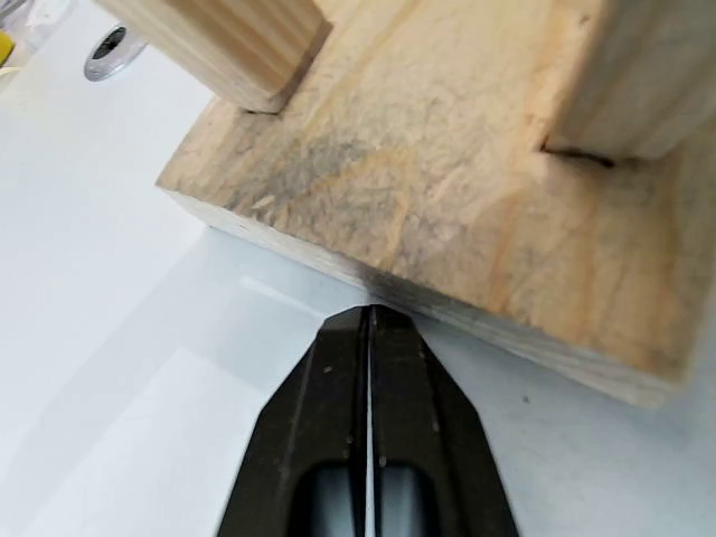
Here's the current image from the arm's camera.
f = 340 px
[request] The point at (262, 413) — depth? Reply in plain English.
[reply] The point at (262, 413) has a depth from the camera of 2.4 inches.
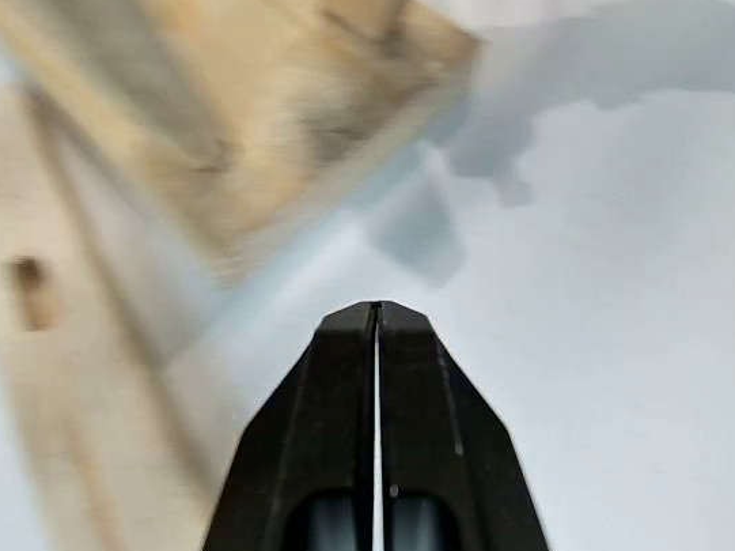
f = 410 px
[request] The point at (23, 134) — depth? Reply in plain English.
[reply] The point at (23, 134) has a depth from the camera of 7.1 inches.
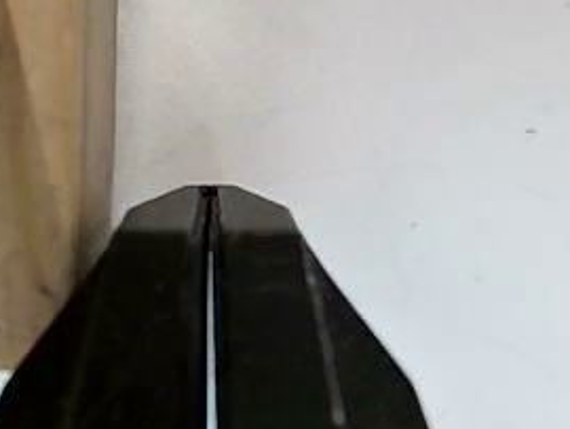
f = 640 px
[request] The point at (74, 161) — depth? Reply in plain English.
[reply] The point at (74, 161) has a depth from the camera of 3.4 inches.
